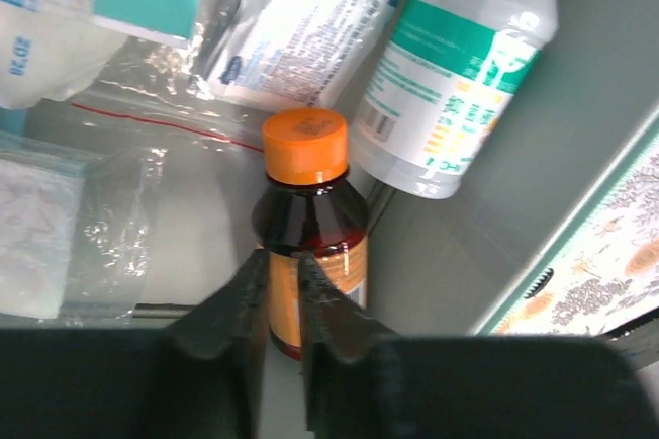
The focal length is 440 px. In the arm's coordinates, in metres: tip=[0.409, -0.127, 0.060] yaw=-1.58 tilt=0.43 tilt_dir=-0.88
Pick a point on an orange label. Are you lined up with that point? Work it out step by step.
Orange label: at (344, 266)
Where the gripper would land: (253, 198)
Gap right in the picture ≈ 0.020 m
Gap up in the picture ≈ -0.004 m
Picture right, in the arm's axes = (cos(yaw), sin(yaw)) = (cos(-1.58), sin(-1.58)) = (-0.009, -1.000)
Picture up, in the arm's axes = (-sin(yaw), cos(yaw)) = (1.000, -0.009)
Move = gap right * picture right + gap up * picture up = 0.020 * (-0.009, -1.000) + (-0.004) * (1.000, -0.009) = (-0.004, -0.020) m
Target = tip + move = (0.409, -0.127) + (-0.004, -0.020) = (0.405, -0.147) m
Length of the move = sqrt((-0.004)^2 + (-0.020)^2) = 0.02040 m
Lined up (within 0.02 m)? 0.02040 >= 0.02, so no
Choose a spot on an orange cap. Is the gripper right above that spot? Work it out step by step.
Orange cap: at (305, 140)
Where the gripper would land: (253, 198)
Gap right in the picture ≈ 0.009 m
Gap up in the picture ≈ 0.040 m
Picture right, in the arm's axes = (cos(yaw), sin(yaw)) = (cos(-1.58), sin(-1.58)) = (-0.009, -1.000)
Picture up, in the arm's axes = (-sin(yaw), cos(yaw)) = (1.000, -0.009)
Move = gap right * picture right + gap up * picture up = 0.009 * (-0.009, -1.000) + 0.040 * (1.000, -0.009) = (0.040, -0.009) m
Target = tip + move = (0.409, -0.127) + (0.040, -0.009) = (0.449, -0.136) m
Length of the move = sqrt(0.040^2 + (-0.009)^2) = 0.041 m
Lined up (within 0.02 m)? 0.041 >= 0.02, so no
